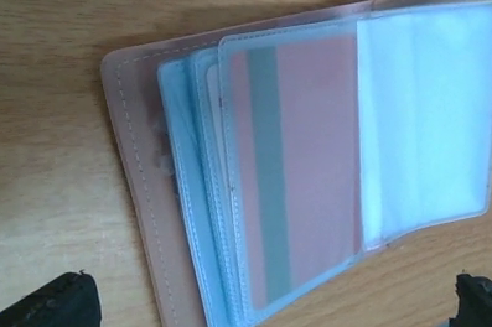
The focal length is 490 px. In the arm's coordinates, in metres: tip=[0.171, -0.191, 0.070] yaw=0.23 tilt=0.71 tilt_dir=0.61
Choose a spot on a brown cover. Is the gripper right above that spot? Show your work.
Brown cover: at (128, 68)
Where the gripper would land: (152, 213)
Offset right in the image ≈ -0.005 m
Offset up in the image ≈ 0.042 m
Image right, in the arm's axes = (cos(yaw), sin(yaw)) = (cos(0.23), sin(0.23)) = (0.974, 0.228)
Image up, in the arm's axes = (-sin(yaw), cos(yaw)) = (-0.228, 0.974)
Move = offset right * image right + offset up * image up = -0.005 * (0.974, 0.228) + 0.042 * (-0.228, 0.974) = (-0.014, 0.040) m
Goal = tip + move = (0.171, -0.191) + (-0.014, 0.040) = (0.157, -0.151) m
Length of the move = sqrt((-0.014)^2 + 0.040^2) = 0.042 m
Lined up (within 0.02 m)? 0.042 >= 0.02, so no
